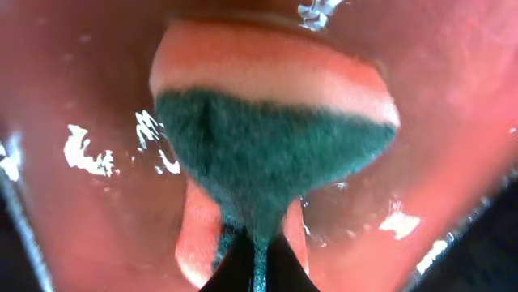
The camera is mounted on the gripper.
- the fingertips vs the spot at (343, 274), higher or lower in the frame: Higher.
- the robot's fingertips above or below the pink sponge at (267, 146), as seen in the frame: Below.
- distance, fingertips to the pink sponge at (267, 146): 1.7 inches.
